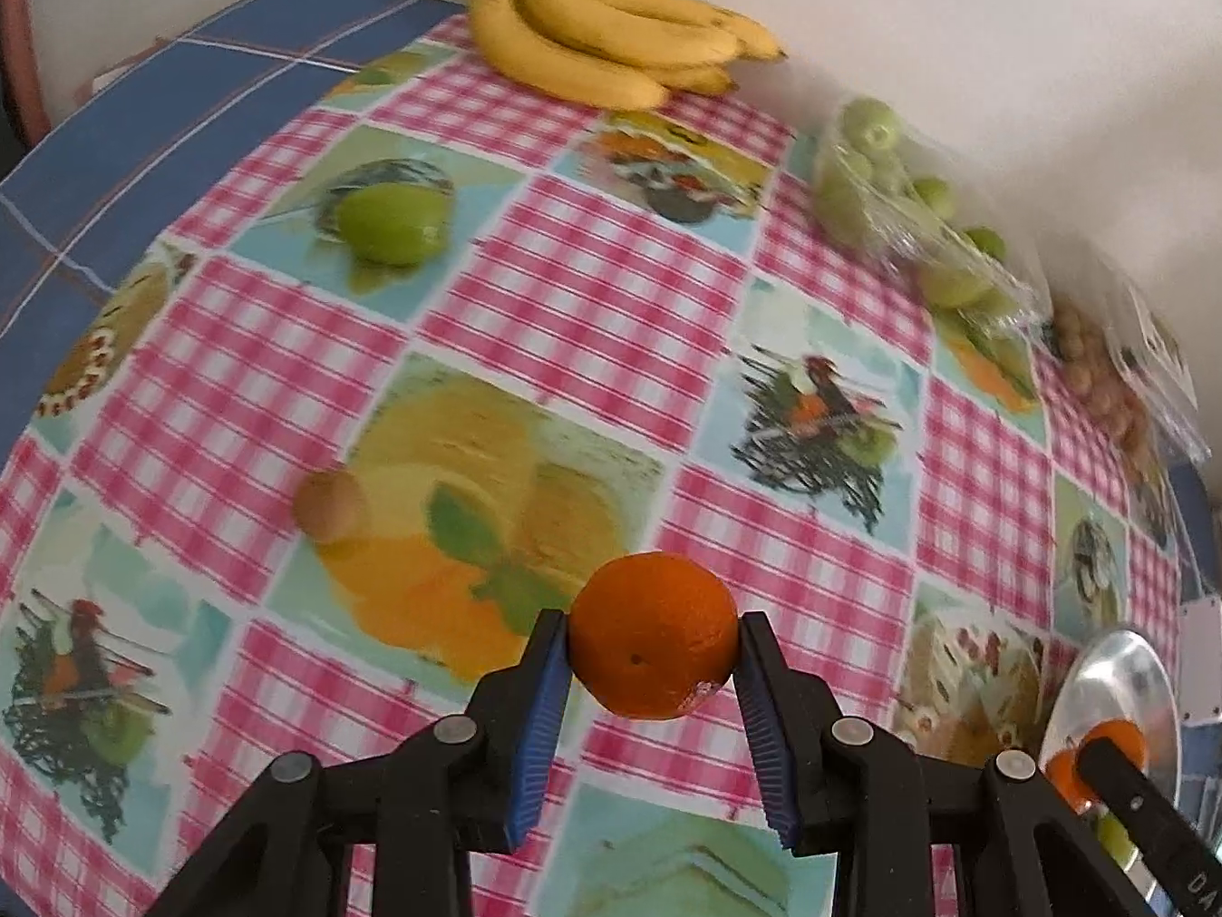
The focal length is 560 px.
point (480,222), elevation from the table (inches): 0
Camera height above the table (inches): 8
